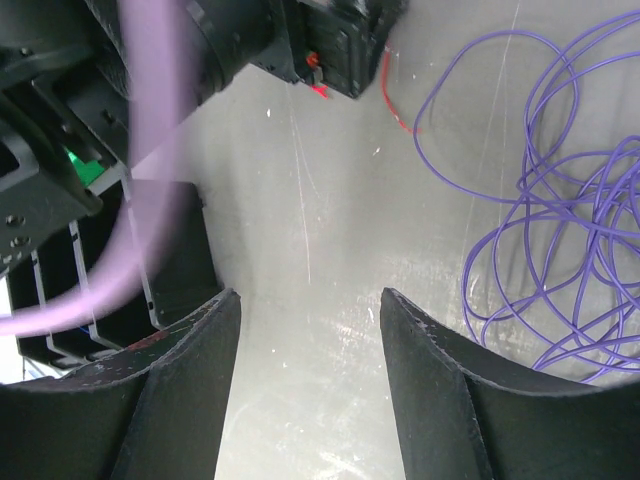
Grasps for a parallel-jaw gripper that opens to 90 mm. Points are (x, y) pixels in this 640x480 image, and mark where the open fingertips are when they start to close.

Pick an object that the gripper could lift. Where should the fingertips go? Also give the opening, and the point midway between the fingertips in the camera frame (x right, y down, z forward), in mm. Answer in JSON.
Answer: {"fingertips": [[494, 188], [551, 225]], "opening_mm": 37, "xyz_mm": [115, -21, 222]}

